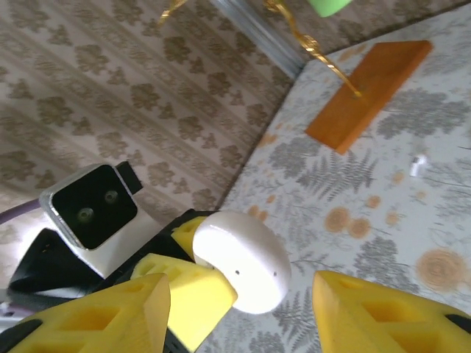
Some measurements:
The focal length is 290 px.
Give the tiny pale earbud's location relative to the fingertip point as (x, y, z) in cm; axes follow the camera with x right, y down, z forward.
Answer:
[21.8, -5.1, 25.2]
